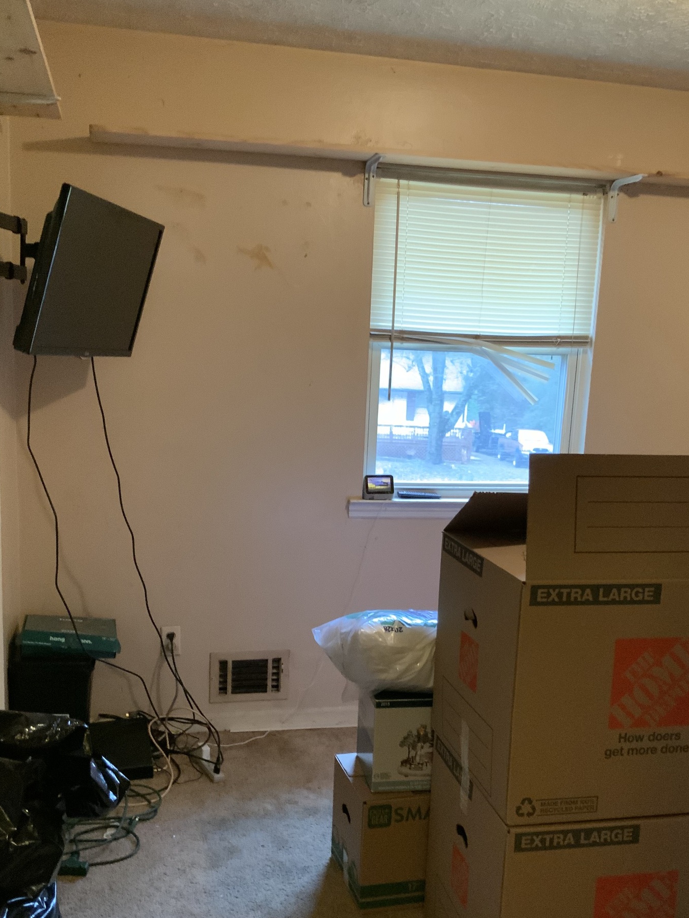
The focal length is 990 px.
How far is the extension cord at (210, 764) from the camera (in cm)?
346.4
